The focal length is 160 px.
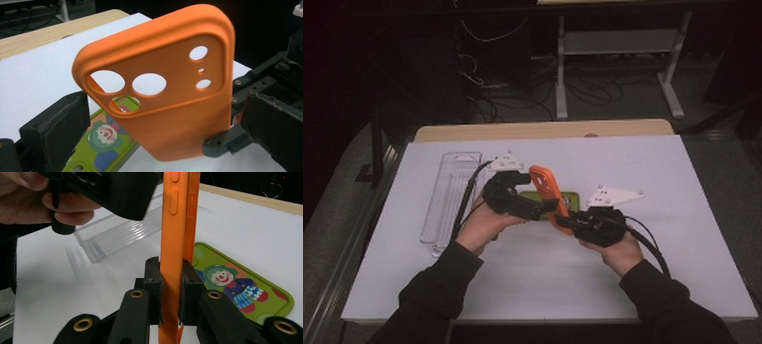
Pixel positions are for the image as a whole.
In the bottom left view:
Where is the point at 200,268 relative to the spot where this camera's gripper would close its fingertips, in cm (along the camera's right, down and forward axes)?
(6.2, 0.9, 11.2)

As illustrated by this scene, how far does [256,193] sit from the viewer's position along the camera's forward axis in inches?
47.26

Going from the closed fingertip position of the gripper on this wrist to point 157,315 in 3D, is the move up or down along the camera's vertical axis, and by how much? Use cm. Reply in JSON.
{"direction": "down", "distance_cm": 2.0}

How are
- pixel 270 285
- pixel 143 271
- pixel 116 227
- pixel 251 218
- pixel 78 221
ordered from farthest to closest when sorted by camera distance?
1. pixel 116 227
2. pixel 251 218
3. pixel 143 271
4. pixel 270 285
5. pixel 78 221

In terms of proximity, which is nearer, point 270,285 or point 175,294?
point 175,294

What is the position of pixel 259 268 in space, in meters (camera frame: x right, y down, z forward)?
(0.156, 0.015, 0.221)

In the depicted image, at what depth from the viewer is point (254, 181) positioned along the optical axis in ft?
3.837

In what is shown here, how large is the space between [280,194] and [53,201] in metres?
1.755

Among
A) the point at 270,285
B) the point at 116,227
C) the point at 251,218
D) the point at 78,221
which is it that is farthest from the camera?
the point at 116,227

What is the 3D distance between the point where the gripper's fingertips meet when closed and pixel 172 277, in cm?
4.1

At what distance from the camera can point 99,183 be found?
6.5 cm

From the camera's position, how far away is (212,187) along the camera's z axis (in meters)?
0.470

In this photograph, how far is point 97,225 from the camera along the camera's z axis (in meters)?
0.402

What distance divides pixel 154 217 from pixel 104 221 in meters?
0.135

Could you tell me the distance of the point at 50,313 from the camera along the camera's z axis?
0.223 m

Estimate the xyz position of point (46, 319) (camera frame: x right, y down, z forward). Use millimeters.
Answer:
(-148, 86, 217)

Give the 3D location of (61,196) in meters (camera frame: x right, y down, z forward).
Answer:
(-0.067, -0.046, 0.116)

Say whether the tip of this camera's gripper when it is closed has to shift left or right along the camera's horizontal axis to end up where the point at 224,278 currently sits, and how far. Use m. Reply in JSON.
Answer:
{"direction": "right", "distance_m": 0.088}

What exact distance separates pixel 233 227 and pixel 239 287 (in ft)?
0.513

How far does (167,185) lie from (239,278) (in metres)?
0.182

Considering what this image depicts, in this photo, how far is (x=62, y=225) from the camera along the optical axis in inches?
6.38

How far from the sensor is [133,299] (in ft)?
0.199

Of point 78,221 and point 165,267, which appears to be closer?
point 165,267

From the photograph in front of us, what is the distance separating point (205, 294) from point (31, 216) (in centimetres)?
16.9

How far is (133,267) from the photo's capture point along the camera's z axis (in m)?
0.266

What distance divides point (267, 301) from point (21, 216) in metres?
0.266

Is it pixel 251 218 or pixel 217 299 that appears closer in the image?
pixel 217 299
